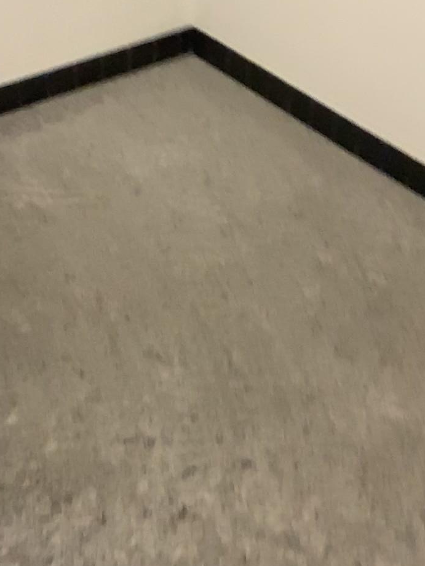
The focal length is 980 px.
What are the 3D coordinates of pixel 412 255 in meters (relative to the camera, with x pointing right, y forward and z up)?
(0.49, 2.44, 0.07)

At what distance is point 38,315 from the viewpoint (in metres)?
2.25

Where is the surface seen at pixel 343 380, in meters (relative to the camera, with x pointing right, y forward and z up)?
(0.28, 2.11, -0.21)

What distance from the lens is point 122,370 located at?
2.12m

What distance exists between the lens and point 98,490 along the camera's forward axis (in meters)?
1.88

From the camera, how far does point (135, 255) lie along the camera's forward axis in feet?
7.96

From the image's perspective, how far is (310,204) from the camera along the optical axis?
8.53 feet

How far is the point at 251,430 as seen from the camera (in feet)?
6.56

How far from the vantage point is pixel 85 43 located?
3014 mm

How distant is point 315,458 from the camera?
195 cm

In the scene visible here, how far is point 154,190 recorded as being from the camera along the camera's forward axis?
264 centimetres

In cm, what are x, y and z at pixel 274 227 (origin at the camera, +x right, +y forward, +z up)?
(16, 252, 14)
